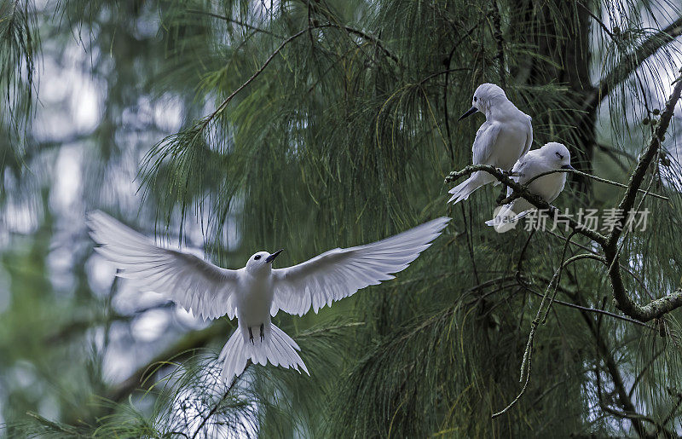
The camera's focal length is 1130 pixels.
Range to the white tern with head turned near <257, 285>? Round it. 2.17 m or so.
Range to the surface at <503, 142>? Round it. 1.95 m or so.
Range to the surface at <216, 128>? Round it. 2.24 m or so.
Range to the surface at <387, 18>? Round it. 2.27 m or so.
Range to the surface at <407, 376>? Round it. 2.28 m or so.
